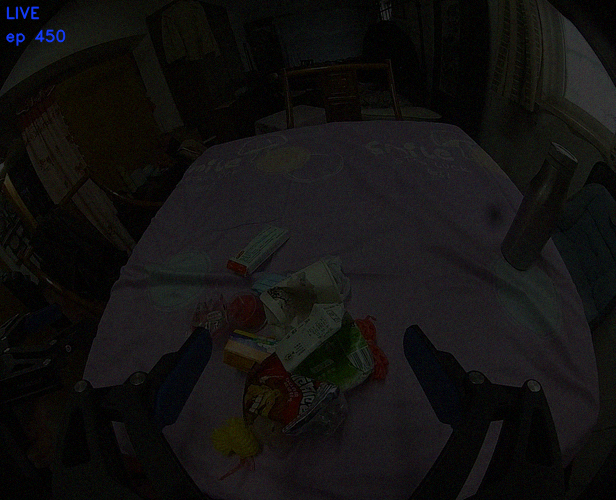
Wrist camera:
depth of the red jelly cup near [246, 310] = 0.28 m.
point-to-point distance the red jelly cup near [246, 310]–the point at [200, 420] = 0.16 m.
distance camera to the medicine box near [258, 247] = 0.35 m.
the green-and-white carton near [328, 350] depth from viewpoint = 0.23 m.
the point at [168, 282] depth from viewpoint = 0.37 m.
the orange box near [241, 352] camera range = 0.24 m.
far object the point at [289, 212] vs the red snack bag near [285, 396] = The point at [289, 212].
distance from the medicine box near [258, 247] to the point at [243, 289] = 0.07 m.
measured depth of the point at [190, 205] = 0.53 m.
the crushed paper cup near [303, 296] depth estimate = 0.25 m.
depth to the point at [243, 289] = 0.34 m.
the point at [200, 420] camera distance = 0.22 m.
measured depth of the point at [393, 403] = 0.21 m.
